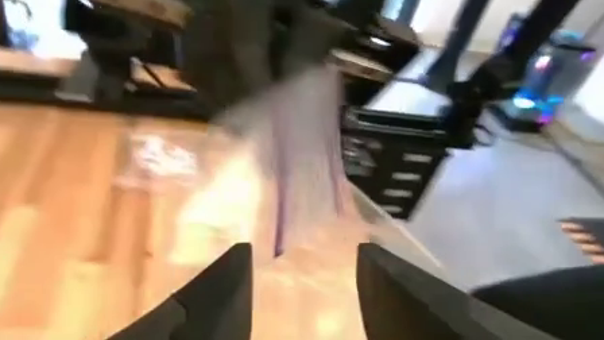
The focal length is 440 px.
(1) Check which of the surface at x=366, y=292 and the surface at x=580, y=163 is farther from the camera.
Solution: I'd go with the surface at x=580, y=163.
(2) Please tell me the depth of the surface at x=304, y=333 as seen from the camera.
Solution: 44.4 cm.
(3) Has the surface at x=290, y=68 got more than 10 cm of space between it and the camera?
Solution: yes
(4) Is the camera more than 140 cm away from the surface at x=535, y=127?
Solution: yes
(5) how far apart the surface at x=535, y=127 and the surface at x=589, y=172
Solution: Roughly 44.8 cm in a straight line.
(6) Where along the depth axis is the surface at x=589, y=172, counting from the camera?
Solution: The surface at x=589, y=172 sits about 260.1 cm away.
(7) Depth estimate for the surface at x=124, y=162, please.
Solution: Looks like 58.7 cm.
